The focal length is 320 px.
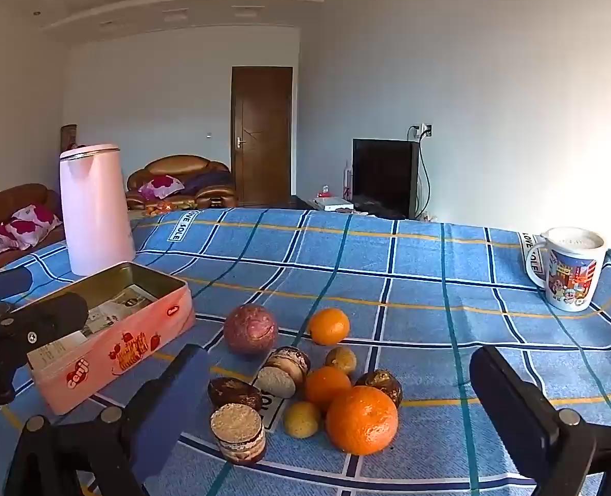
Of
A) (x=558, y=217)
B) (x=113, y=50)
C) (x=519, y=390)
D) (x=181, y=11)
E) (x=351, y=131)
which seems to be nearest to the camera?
(x=519, y=390)

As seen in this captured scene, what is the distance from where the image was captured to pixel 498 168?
3.956 feet

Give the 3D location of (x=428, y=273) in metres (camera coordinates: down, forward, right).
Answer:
(0.036, 0.430, 0.177)

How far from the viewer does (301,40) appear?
392.8cm

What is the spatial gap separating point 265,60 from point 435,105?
3.348 m

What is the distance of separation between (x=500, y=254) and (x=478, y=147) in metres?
1.137

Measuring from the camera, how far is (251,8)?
10.357 feet

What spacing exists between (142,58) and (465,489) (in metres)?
4.933

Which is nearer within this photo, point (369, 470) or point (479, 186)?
point (369, 470)

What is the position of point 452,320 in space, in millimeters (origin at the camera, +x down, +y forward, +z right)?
(82, 319, 162)

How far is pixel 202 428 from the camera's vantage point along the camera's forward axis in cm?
19.5

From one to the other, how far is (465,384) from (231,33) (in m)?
4.848

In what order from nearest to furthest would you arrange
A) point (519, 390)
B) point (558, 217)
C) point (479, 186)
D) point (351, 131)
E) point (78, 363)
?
point (519, 390) < point (78, 363) < point (558, 217) < point (479, 186) < point (351, 131)

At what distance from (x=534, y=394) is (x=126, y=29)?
4.966 m

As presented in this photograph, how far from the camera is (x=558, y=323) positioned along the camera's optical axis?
0.289 m

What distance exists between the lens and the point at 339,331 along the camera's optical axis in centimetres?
29.0

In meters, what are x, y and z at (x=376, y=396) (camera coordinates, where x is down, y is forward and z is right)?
(0.094, 0.181, 0.043)

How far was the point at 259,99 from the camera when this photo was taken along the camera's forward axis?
4.192 meters

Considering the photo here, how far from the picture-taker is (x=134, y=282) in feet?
1.313

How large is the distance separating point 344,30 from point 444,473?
10.789 ft

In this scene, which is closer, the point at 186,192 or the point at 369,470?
the point at 369,470

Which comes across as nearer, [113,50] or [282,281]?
[282,281]

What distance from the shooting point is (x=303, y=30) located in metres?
3.747
